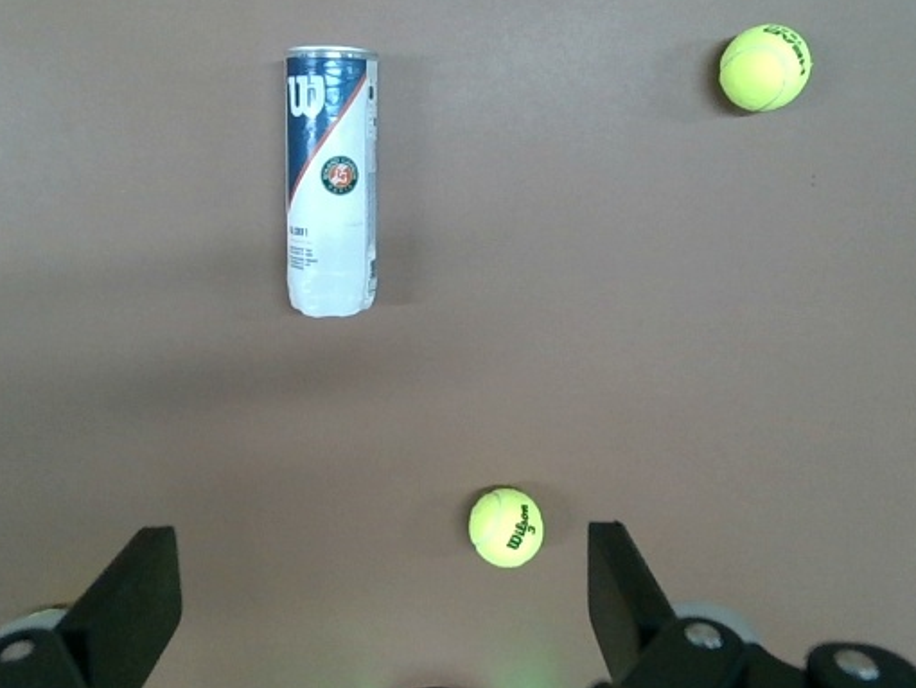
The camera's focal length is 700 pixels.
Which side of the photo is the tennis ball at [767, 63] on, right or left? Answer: right
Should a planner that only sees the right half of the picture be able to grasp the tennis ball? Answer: yes
